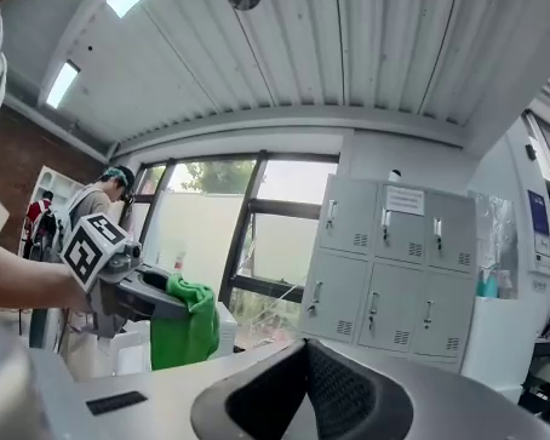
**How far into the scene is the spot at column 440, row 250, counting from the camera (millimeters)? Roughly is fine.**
Roughly 696 millimeters.

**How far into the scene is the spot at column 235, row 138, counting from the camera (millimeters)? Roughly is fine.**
Roughly 2183 millimeters.

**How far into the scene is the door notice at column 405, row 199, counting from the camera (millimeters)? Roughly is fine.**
Roughly 855 millimeters.

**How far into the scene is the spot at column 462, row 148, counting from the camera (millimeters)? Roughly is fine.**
Roughly 1200 millimeters.

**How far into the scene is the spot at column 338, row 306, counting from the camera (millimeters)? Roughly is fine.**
Roughly 791 millimeters.

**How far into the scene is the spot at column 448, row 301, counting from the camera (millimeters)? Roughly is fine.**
Roughly 592 millimeters.

